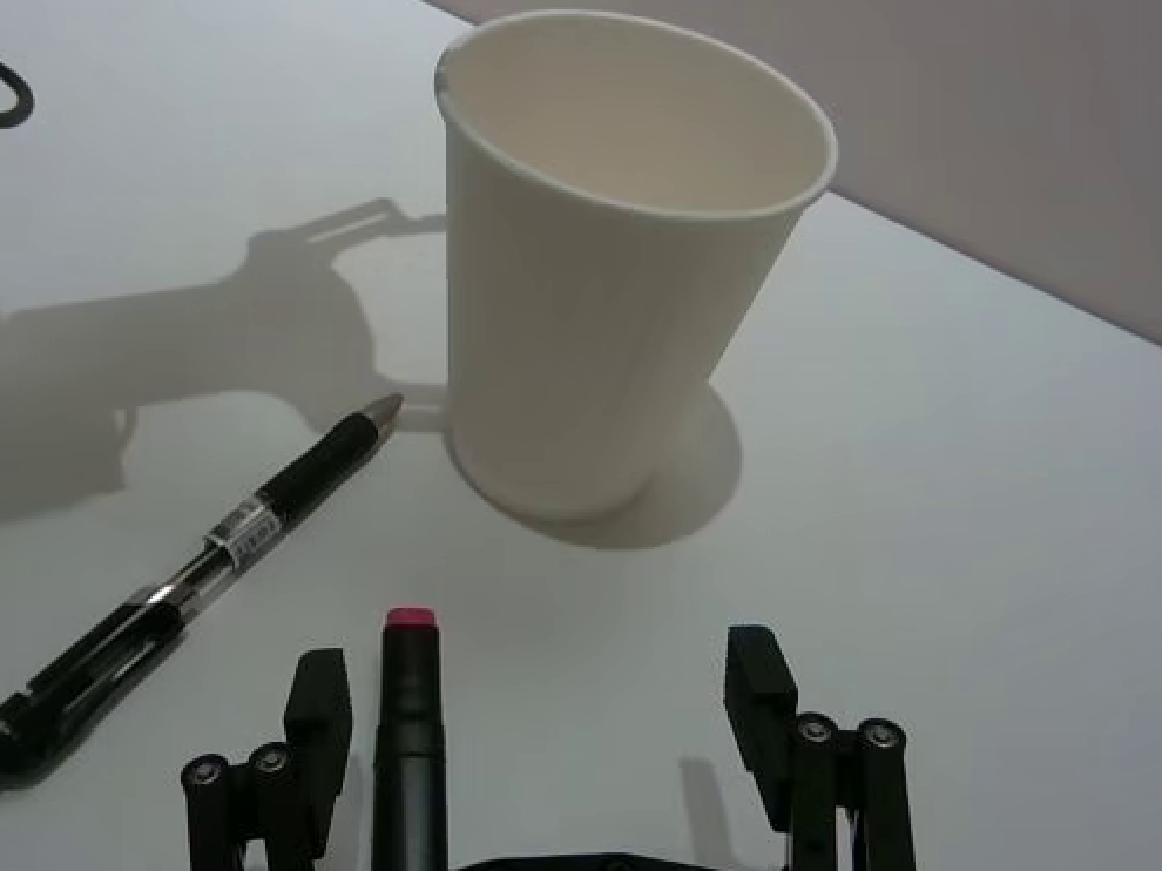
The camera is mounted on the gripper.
Seen from the camera, the pen holder @ [616, 278] lies at a depth of 0.180 m.
The width across the pen holder @ [616, 278] works out to 0.074 m.
The overall length of the pen holder @ [616, 278] works out to 0.122 m.
